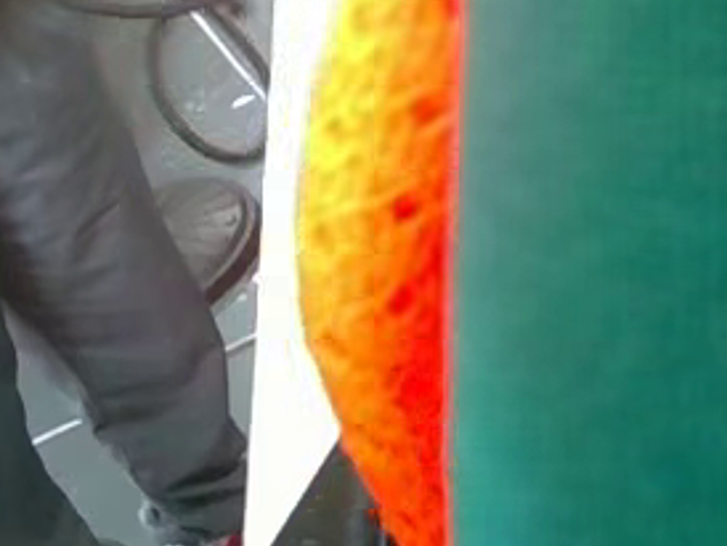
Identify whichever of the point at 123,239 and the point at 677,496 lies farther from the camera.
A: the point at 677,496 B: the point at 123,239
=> B: the point at 123,239
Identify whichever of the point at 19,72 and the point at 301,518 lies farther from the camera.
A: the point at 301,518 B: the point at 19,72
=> B: the point at 19,72
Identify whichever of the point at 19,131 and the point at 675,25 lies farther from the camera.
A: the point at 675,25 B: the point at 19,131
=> B: the point at 19,131
